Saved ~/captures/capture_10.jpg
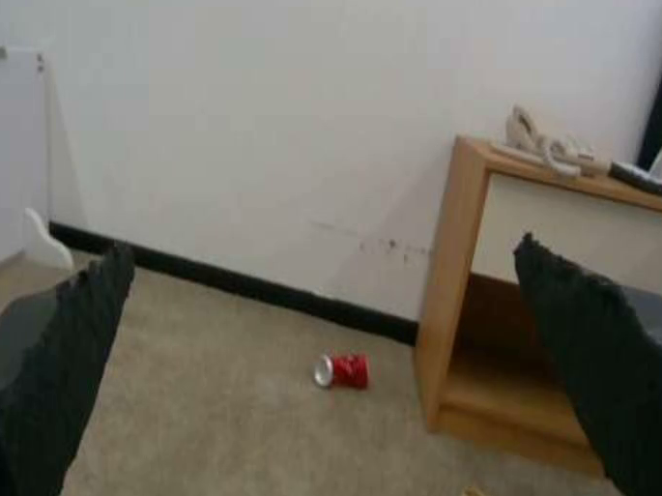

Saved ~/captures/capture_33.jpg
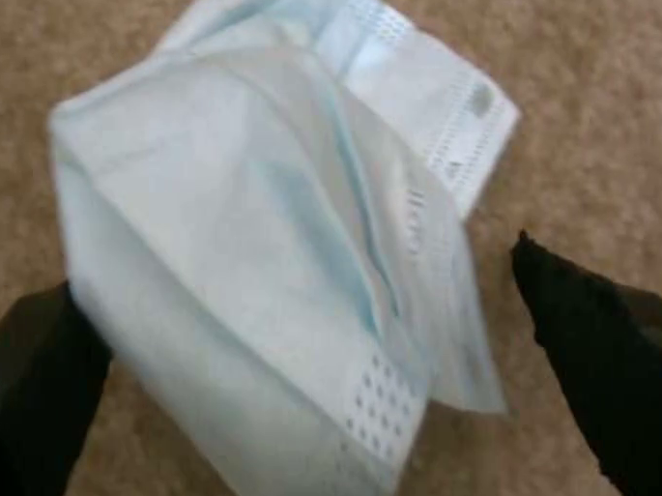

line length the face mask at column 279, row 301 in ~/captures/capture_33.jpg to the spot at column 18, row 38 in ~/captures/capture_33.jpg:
10.1 centimeters
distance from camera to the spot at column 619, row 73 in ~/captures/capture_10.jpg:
111.1 centimeters
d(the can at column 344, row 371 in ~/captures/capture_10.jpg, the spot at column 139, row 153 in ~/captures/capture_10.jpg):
70.6 centimeters
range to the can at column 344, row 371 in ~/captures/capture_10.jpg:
105.2 centimeters
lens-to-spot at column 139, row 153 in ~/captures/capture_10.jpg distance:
124.3 centimeters
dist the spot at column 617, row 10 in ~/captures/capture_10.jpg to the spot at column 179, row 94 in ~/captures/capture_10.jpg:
102.7 centimeters
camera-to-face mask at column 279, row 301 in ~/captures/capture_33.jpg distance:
9.1 centimeters
